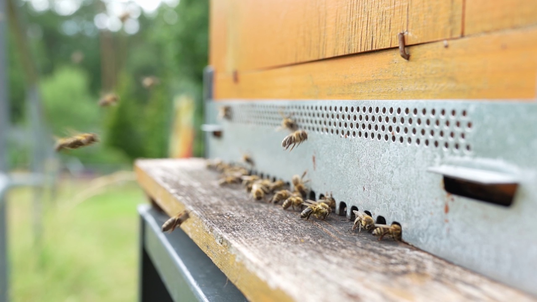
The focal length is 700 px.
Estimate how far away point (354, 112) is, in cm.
15.2
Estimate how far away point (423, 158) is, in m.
0.135
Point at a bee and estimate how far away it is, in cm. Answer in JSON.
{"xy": [76, 141], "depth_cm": 22.7}
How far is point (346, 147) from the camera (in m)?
0.154
